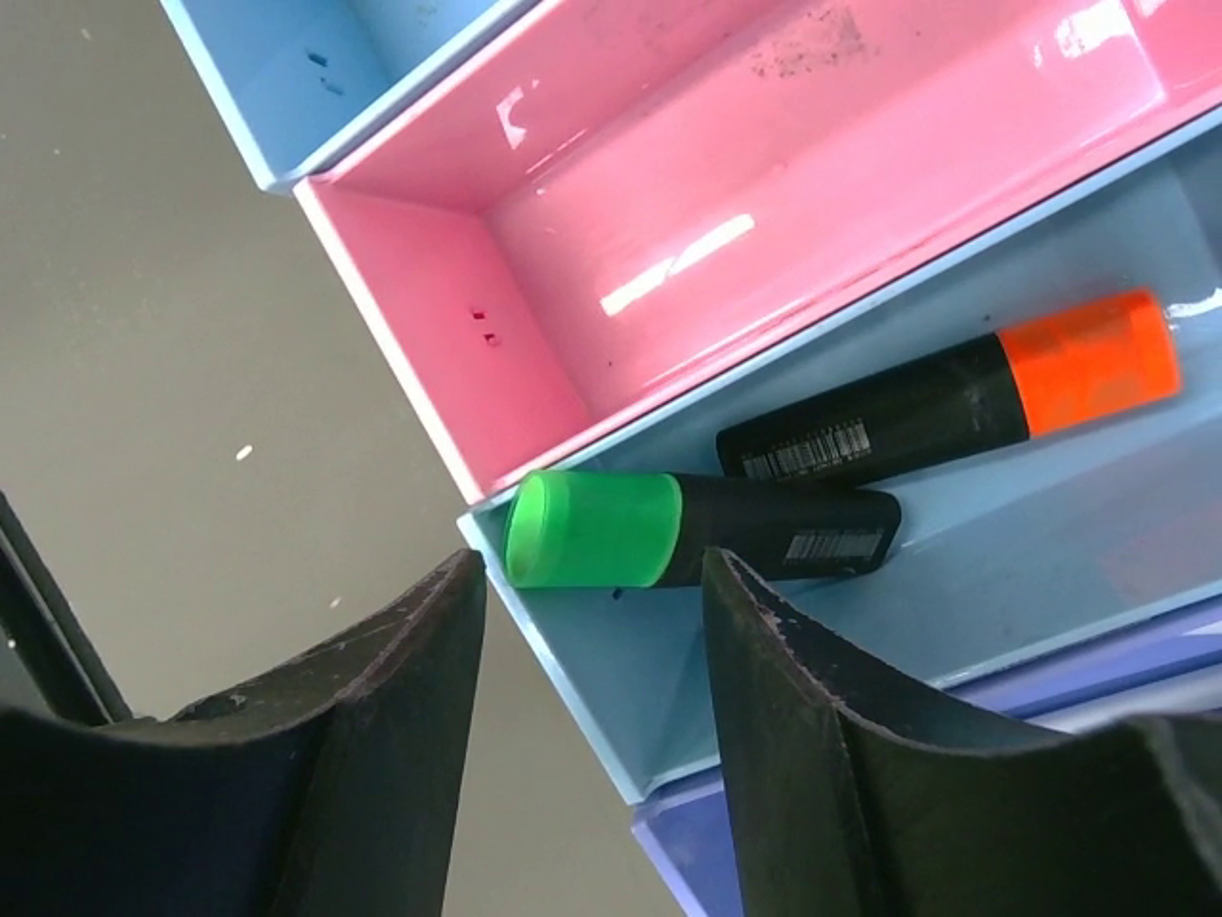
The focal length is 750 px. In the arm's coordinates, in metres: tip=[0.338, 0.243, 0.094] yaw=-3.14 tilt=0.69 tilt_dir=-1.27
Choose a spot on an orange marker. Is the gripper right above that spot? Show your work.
Orange marker: pixel (1083, 363)
Going straight down, the gripper lands at: (596, 561)
Gap right in the image: about 0.101 m
Gap up in the image: about 0.039 m
Image right, in the arm's axes = (cos(yaw), sin(yaw)) = (cos(-3.14), sin(-3.14)) = (-1.000, -0.002)
Image up, in the arm's axes = (-sin(yaw), cos(yaw)) = (0.002, -1.000)
Move = gap right * image right + gap up * image up = 0.101 * (-1.000, -0.002) + 0.039 * (0.002, -1.000) = (-0.101, -0.039) m
New position = tip + move = (0.338, 0.243) + (-0.101, -0.039) = (0.237, 0.204) m
Distance to move = sqrt((-0.101)^2 + (-0.039)^2) = 0.108 m
Lined up (within 0.02 m)? 0.108 >= 0.02, so no
